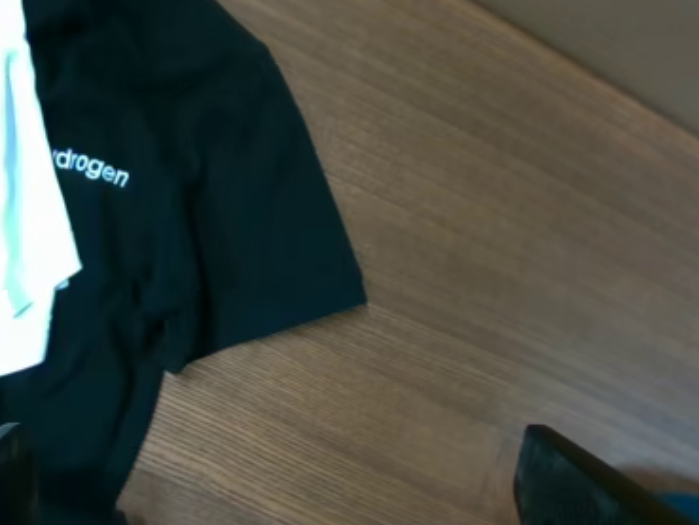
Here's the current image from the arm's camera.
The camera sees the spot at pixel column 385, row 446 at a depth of 37.3 cm.
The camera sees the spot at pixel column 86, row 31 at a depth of 33.8 cm.
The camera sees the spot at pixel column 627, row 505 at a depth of 7.3 cm.
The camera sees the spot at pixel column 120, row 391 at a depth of 31.4 cm.
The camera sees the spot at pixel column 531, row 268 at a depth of 43.4 cm.
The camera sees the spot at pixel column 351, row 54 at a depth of 41.6 cm.
